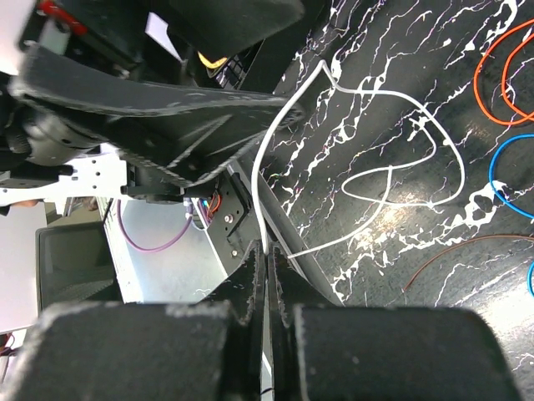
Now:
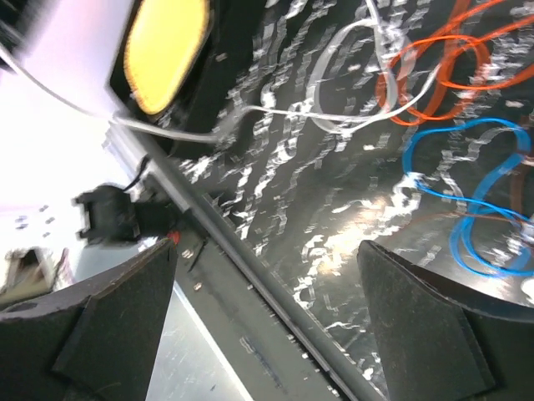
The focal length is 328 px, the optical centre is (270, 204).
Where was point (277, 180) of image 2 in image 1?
[332, 161]
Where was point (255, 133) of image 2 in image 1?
[318, 103]
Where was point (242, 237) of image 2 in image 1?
[287, 213]
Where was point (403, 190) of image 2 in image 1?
[475, 198]
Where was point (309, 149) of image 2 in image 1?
[373, 133]
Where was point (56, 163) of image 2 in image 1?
hidden
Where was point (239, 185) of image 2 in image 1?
[292, 157]
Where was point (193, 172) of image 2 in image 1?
hidden
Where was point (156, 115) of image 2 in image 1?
[215, 69]
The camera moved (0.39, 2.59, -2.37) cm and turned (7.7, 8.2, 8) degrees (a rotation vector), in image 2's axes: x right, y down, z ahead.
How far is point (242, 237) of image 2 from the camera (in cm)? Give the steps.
In image 1: (287, 213)
Lens distortion: small
Corrected for the turn = (287, 213) rotated by (-7.7, -8.2, -8) degrees = (244, 258)
Disparity in y = 258 - 237 = 21 px
Pixels from centre = 258 - 204 = 54 px
Depth = (focal length * move down - pixels from centre * move ahead) / disparity = (328 * 2.59 - 54 * (-2.37)) / 21 = (849.52 - (-127.98)) / 21 = 977.5 / 21 = 46.5 cm
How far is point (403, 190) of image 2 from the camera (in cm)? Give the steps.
In image 1: (475, 198)
Lens distortion: small
Corrected for the turn = (475, 198) rotated by (-7.7, -8.2, -8) degrees = (415, 218)
Disparity in y = 218 - 190 = 28 px
Pixels from centre = 218 - 204 = 14 px
Depth = (focal length * move down - pixels from centre * move ahead) / disparity = (328 * 2.59 - 14 * (-2.37)) / 28 = (849.52 - (-33.18)) / 28 = 882.7 / 28 = 31.5 cm
